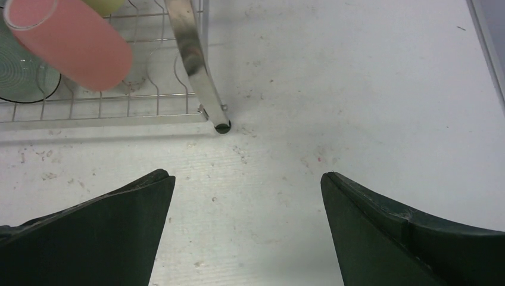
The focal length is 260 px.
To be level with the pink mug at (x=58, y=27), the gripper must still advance 15.9 centimetres.
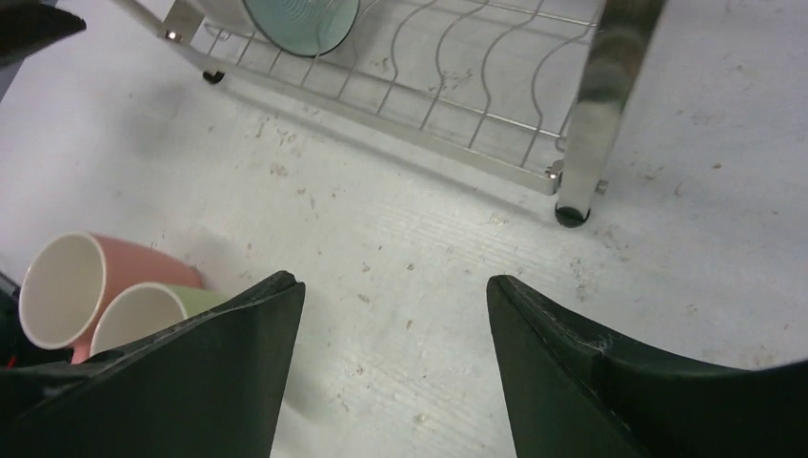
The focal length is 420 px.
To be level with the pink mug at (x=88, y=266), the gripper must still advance 10.6 centimetres.
